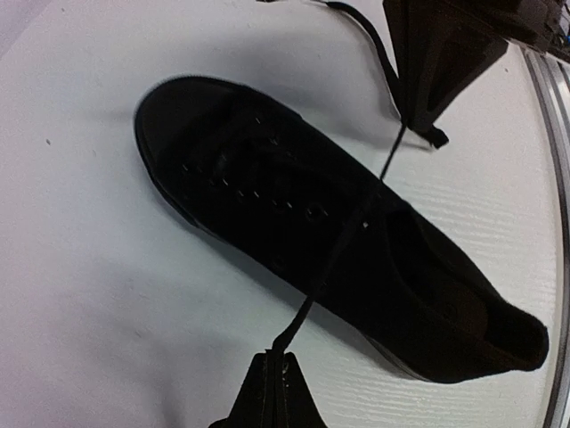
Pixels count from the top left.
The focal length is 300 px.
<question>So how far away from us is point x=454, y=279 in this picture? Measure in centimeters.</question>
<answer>11.0 cm</answer>
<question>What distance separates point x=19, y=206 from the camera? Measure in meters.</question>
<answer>0.198 m</answer>
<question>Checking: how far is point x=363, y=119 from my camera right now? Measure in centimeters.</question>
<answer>20.4 cm</answer>
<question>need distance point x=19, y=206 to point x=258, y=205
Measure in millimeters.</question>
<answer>227 mm</answer>
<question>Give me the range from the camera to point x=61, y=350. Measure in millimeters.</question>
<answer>157 mm</answer>
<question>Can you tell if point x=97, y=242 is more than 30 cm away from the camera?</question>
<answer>no</answer>
